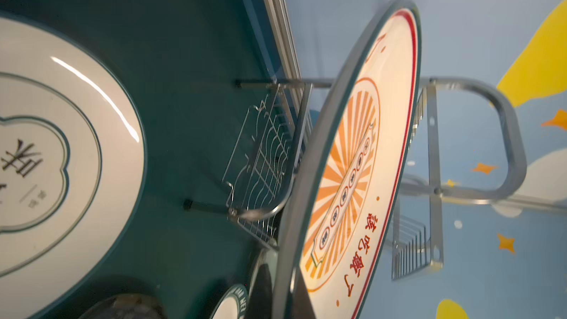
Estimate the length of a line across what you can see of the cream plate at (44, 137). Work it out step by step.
Actual size ~ 19.7 cm
Edge pixels: (43, 30), (43, 308)
Apparent size = 308 - 30 = 278 px
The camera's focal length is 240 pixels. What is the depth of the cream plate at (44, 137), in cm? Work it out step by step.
Depth = focal length * actual size / apparent size = 240 * 19.7 / 278 = 17.0 cm
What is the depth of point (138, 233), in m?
0.280
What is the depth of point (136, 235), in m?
0.277
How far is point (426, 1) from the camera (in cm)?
37.5
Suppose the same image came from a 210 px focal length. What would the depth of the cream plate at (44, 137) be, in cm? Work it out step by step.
Depth = focal length * actual size / apparent size = 210 * 19.7 / 278 = 14.9 cm
